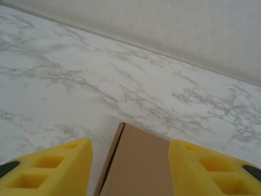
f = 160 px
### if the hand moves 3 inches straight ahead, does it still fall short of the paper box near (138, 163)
yes

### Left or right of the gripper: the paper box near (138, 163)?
Right, as far as I can tell.

